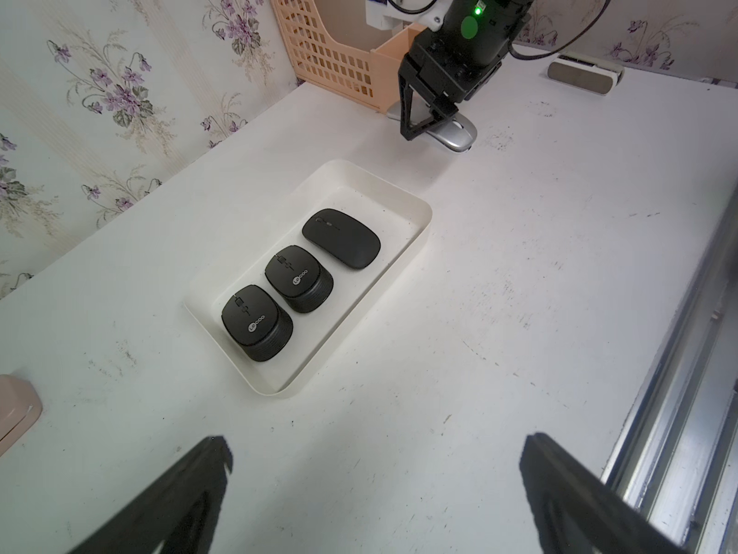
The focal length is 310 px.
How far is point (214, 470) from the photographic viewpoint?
0.09 m

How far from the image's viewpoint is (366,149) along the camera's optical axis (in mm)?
502

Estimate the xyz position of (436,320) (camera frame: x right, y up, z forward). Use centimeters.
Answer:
(7.4, -4.4, 33.8)

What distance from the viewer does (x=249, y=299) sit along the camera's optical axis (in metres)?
0.36

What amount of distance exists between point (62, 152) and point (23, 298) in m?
0.21

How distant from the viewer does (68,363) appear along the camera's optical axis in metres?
0.40

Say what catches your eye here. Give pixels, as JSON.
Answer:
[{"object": "white storage box", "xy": [416, 226]}]

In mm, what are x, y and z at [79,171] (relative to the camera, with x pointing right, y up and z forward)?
(-449, 154, 491)

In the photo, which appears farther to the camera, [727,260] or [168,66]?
[168,66]

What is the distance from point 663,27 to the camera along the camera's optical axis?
0.50 metres

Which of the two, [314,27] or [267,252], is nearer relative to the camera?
[267,252]

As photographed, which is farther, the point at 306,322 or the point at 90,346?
the point at 90,346

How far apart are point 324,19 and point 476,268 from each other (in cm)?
54.8

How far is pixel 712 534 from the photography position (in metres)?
0.22

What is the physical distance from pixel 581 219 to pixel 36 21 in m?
0.70

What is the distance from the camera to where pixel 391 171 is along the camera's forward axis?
0.47 meters

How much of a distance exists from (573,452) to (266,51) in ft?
2.45

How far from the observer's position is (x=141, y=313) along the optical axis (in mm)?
415
